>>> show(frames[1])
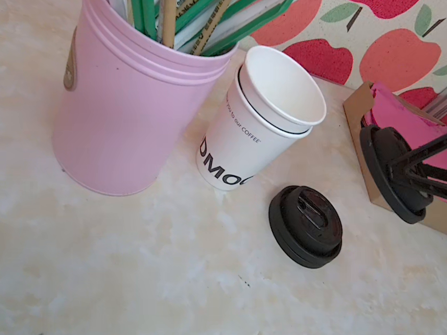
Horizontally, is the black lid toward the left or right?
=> Right
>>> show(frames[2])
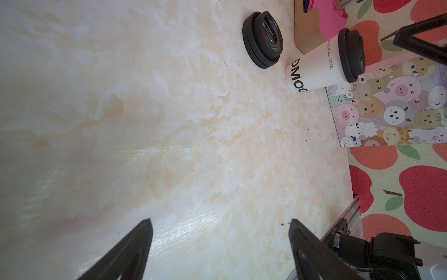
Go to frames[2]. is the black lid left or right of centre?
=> Right
